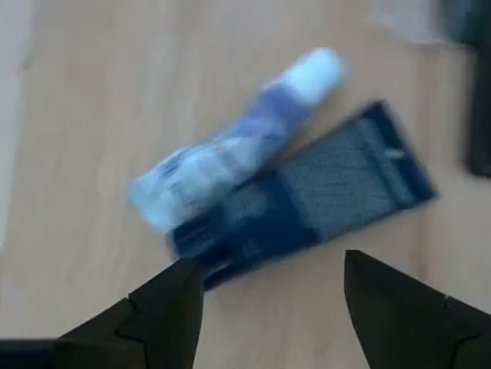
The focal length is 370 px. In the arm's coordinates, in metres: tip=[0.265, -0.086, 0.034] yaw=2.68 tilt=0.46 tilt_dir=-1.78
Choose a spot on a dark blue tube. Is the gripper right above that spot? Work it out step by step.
Dark blue tube: pixel (308, 196)
Spot straight below the gripper: (274, 258)
Gap right in the image ≈ 0.013 m
Gap up in the image ≈ 0.022 m
Image right, in the arm's axes = (cos(yaw), sin(yaw)) = (cos(2.68), sin(2.68)) = (-0.895, 0.445)
Image up, in the arm's axes = (-sin(yaw), cos(yaw)) = (-0.445, -0.895)
Move = gap right * image right + gap up * image up = 0.013 * (-0.895, 0.445) + 0.022 * (-0.445, -0.895) = (-0.021, -0.014) m
Target = tip + move = (0.265, -0.086) + (-0.021, -0.014) = (0.244, -0.100) m
Length of the move = sqrt((-0.021)^2 + (-0.014)^2) = 0.025 m
Lined up (within 0.02 m)? 0.025 >= 0.02, so no
